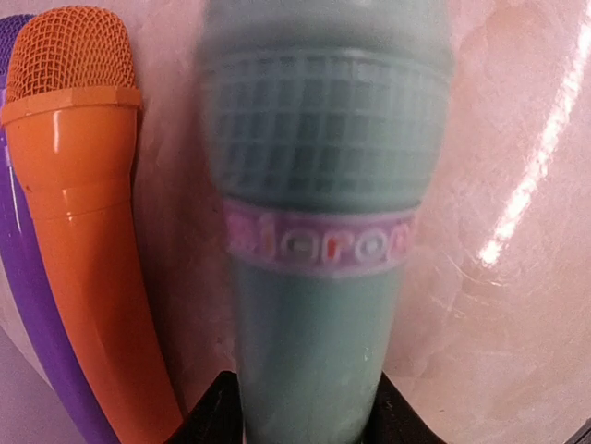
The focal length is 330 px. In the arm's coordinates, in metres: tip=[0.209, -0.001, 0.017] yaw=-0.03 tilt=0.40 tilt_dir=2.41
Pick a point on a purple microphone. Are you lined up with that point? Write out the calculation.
Purple microphone: at (19, 249)
Spot straight below the gripper: (300, 384)
Error right in the picture: about -0.106 m
Error up in the picture: about 0.041 m
Picture right, in the arm's axes = (cos(yaw), sin(yaw)) = (cos(-0.03), sin(-0.03)) = (1.000, -0.030)
Picture up, in the arm's axes = (-sin(yaw), cos(yaw)) = (0.030, 1.000)
Move = error right * picture right + error up * picture up = -0.106 * (1.000, -0.030) + 0.041 * (0.030, 1.000) = (-0.105, 0.044) m
Target = tip + move = (0.209, -0.001) + (-0.105, 0.044) = (0.104, 0.043) m
Length of the move = sqrt((-0.105)^2 + 0.044^2) = 0.114 m
Lined up (within 0.02 m)? 0.114 >= 0.02, so no
